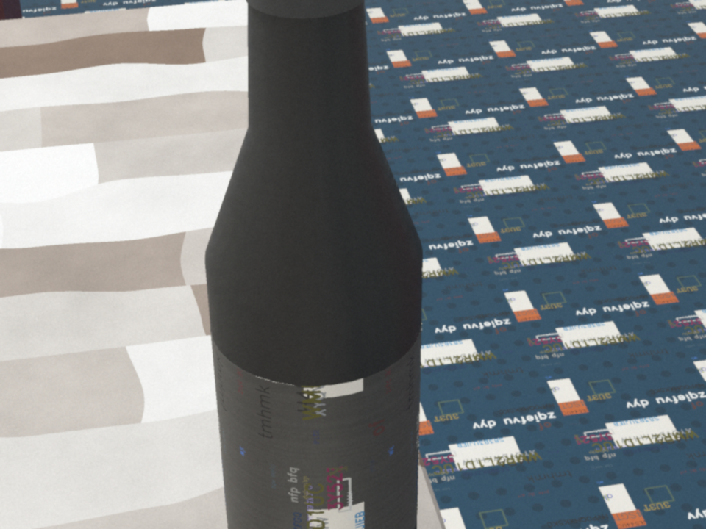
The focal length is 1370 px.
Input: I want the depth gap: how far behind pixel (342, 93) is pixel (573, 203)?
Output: roughly 2025 mm
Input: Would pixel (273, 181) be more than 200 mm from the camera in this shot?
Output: yep
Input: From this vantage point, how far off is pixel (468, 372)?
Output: roughly 1979 mm
